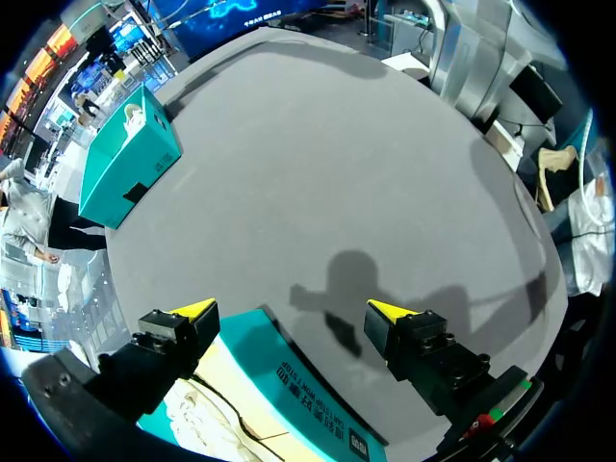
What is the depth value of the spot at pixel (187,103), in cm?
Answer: 48.4cm.
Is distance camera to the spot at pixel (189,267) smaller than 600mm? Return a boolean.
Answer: True
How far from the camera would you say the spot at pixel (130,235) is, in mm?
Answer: 381mm.
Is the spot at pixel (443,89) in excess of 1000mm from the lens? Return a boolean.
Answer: False
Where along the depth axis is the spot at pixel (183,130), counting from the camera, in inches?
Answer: 17.4in.
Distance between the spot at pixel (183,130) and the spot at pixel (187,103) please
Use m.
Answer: 0.147m.
